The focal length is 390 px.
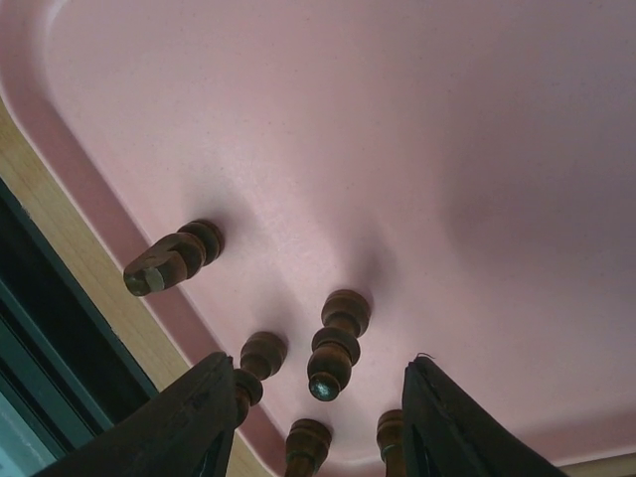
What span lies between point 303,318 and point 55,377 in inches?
5.78

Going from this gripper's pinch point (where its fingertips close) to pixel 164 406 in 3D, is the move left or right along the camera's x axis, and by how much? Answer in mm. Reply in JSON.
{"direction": "left", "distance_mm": 27}

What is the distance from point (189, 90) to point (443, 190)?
87 mm

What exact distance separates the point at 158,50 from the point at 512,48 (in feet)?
0.35

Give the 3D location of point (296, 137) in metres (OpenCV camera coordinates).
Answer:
(-0.007, -0.032, 0.123)

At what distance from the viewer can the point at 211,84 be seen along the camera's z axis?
0.12 metres

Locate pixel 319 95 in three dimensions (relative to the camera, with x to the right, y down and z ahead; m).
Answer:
(0.000, -0.043, 0.118)

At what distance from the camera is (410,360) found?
140 millimetres

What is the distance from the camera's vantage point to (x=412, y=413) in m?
0.09

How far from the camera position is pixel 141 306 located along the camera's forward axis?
6.51 inches

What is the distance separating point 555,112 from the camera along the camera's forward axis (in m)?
0.10

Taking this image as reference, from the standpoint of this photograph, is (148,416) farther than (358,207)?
No

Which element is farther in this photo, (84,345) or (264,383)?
(84,345)

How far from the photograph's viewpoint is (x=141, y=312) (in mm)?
166

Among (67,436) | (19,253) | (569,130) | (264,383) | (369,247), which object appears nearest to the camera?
(569,130)

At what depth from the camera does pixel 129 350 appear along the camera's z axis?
0.577ft

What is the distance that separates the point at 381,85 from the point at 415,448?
0.09 m

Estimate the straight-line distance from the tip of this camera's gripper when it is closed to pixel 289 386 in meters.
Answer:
0.07

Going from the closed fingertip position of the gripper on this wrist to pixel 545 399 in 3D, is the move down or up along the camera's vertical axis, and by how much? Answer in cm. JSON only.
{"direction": "down", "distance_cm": 2.2}

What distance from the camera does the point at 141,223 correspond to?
0.15 m

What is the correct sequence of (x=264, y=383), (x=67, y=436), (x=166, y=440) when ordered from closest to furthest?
(x=166, y=440) → (x=264, y=383) → (x=67, y=436)

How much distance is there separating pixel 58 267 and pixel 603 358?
9.21 inches

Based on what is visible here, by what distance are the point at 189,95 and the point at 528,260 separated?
0.393ft

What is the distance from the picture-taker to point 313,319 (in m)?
0.14

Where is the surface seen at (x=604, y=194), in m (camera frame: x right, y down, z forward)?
(0.080, -0.012, 0.108)

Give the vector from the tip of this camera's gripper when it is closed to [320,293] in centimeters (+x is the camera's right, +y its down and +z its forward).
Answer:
(0.0, -1.4, 4.5)

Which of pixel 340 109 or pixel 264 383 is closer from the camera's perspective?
pixel 340 109
